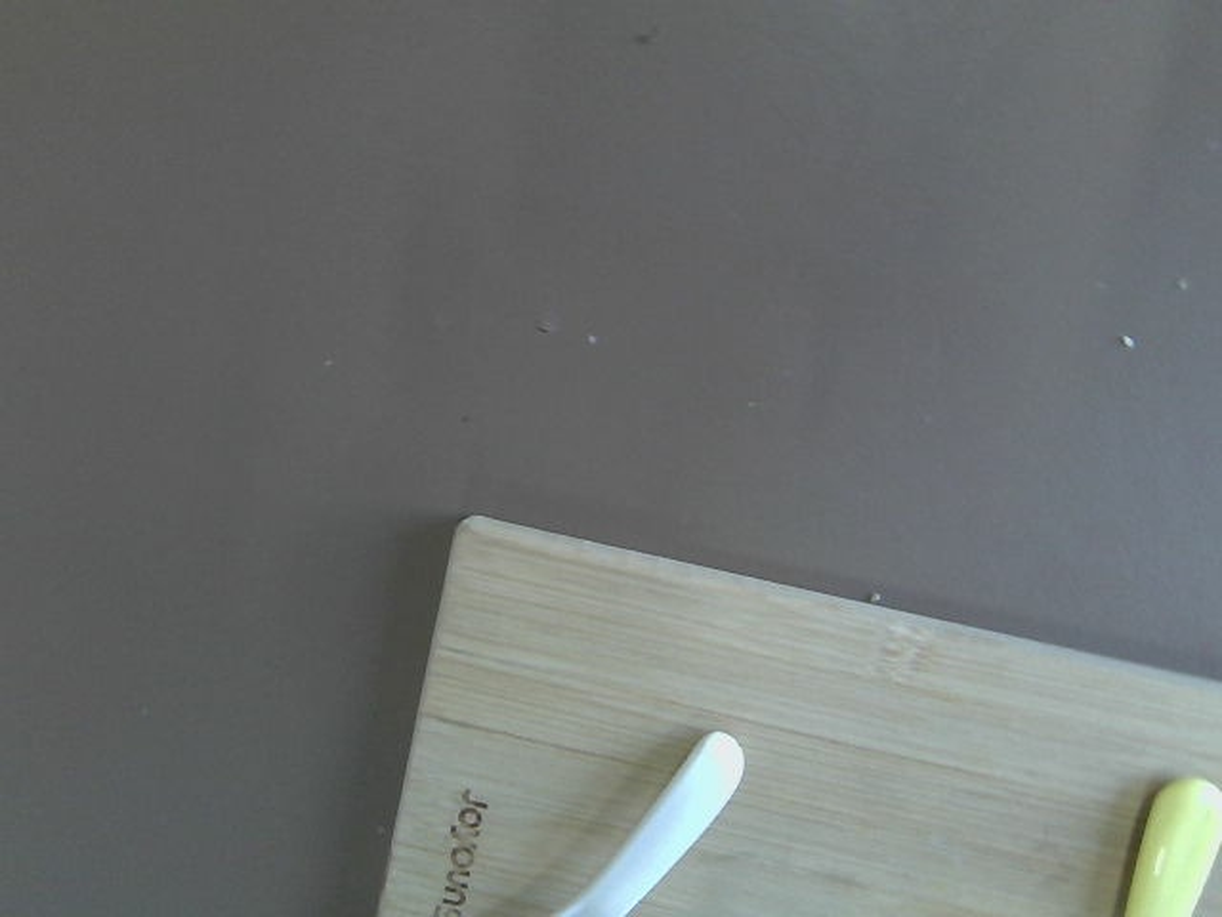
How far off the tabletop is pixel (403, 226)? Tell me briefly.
Its height is 0.0 cm.
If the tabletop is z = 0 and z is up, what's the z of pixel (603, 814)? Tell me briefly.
It's 1.6 cm up.
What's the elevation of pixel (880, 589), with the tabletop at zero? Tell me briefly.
It's 0.0 cm up.
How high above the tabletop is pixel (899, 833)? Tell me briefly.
Its height is 1.5 cm.
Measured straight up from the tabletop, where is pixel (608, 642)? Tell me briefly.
Its height is 1.6 cm.
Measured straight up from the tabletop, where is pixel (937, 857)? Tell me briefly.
It's 1.5 cm up.
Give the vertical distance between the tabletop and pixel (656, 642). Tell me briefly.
Its height is 1.6 cm.
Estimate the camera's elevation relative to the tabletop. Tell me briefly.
It's 28.5 cm up.
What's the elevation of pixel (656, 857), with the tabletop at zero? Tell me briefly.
Its height is 3.2 cm.
